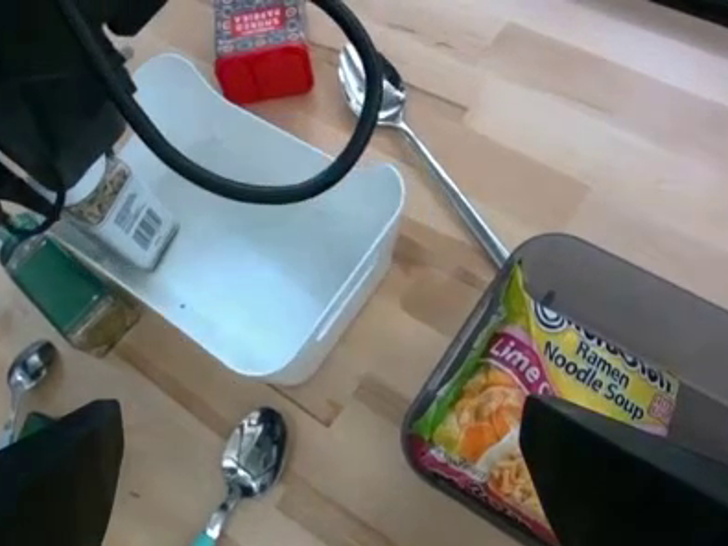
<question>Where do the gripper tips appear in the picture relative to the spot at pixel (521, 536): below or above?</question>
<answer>In the picture, the gripper tips are above the spot at pixel (521, 536).</answer>
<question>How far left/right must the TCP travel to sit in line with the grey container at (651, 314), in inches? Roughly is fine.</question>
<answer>Maybe 6 inches right.</answer>
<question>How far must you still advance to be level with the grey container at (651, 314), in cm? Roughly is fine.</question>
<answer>I'd say 16 centimetres.</answer>
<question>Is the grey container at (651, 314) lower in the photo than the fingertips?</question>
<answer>No.</answer>
